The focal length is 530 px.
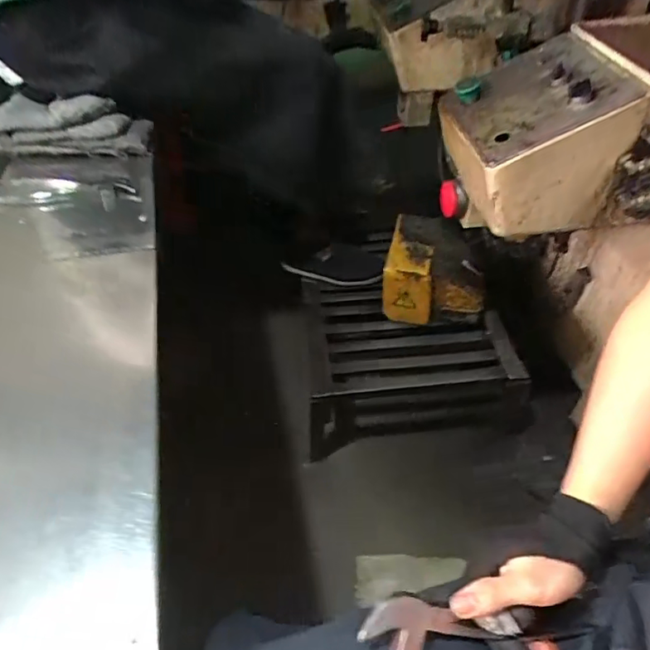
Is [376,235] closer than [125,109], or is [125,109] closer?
[125,109]

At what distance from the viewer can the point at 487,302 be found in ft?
4.20

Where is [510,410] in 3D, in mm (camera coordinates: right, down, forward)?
(475, 220, 1363)

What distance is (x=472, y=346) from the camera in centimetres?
118.9

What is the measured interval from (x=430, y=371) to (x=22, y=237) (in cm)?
80.2

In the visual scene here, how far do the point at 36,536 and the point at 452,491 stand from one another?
1.08 metres

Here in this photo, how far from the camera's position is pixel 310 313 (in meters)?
1.26

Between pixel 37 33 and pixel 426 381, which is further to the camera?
pixel 426 381

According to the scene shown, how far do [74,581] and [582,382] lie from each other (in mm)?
1116

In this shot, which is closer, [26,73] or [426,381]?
[26,73]

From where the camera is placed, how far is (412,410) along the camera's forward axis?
1321 mm

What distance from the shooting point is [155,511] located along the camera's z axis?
0.45 m

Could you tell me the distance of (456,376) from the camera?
114.5 cm

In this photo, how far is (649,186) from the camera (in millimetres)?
708

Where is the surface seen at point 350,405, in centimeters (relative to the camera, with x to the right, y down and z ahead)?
(6.2, 19.7, 129.5)

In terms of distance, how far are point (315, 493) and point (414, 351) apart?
444 mm

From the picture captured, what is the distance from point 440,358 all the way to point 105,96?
2.668 feet

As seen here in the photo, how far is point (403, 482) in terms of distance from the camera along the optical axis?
4.385 feet

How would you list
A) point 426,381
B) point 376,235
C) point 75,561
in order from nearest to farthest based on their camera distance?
point 75,561 → point 426,381 → point 376,235

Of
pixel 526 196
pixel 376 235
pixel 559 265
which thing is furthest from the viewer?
pixel 376 235

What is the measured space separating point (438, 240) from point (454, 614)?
0.93 metres

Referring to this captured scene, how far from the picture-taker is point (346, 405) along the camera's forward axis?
129.5cm

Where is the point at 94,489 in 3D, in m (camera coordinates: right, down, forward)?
(-0.196, 0.140, 0.454)
